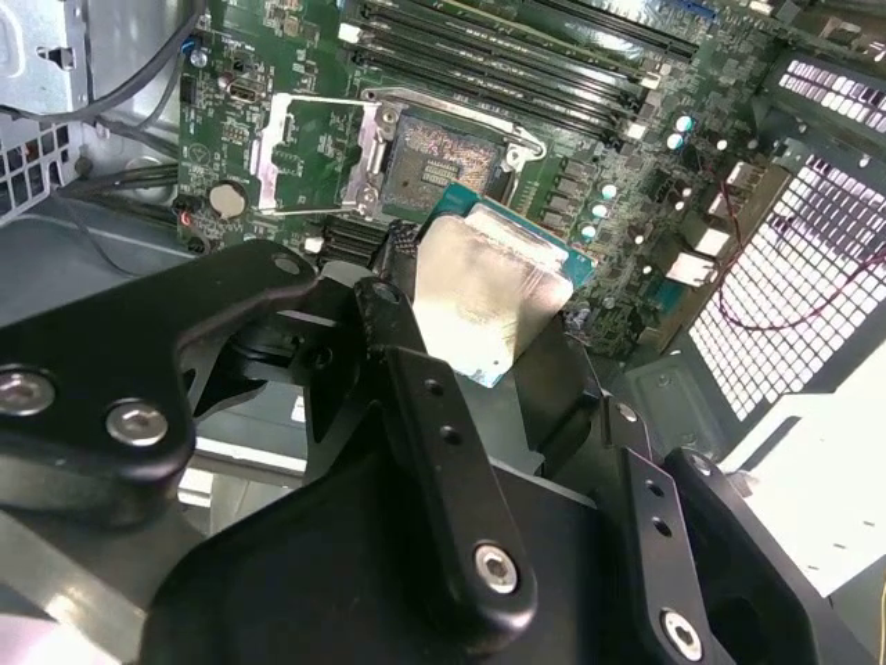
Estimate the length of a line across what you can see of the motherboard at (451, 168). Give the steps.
True size ≈ 31.0 cm
Edges: (180, 156), (748, 182)
Size in pixels = √((748 − 180)² + (182 − 156)²) = 569 px
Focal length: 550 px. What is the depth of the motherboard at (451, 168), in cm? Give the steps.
Distance = focal length × true size / size in pixels = 550 × 31.0 / 569 = 30.0 cm
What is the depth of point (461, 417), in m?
0.082
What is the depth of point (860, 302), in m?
0.212
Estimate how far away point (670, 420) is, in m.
0.286
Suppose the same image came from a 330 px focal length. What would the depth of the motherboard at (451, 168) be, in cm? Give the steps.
Distance = focal length × true size / size in pixels = 330 × 31.0 / 569 = 18.0 cm
